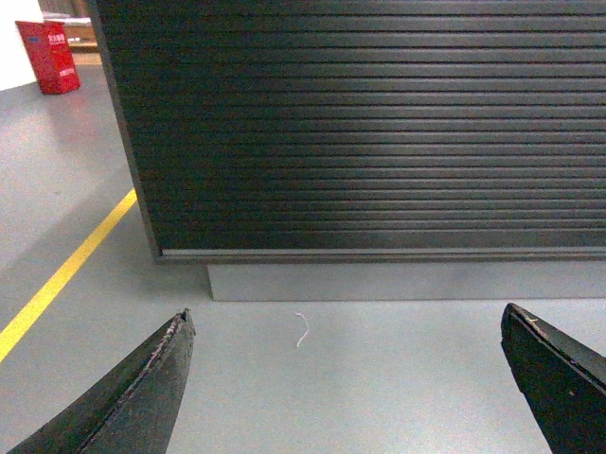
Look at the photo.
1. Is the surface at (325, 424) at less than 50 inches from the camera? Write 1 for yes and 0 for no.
1
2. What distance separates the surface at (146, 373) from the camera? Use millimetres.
The surface at (146, 373) sits about 77 millimetres away.
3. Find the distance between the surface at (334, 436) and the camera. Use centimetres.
It's roughly 62.0 centimetres from the lens.
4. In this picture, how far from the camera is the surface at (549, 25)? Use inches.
Looks like 22.3 inches.
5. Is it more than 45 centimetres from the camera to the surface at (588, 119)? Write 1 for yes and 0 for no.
1
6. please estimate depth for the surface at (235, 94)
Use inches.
About 24.2 inches.
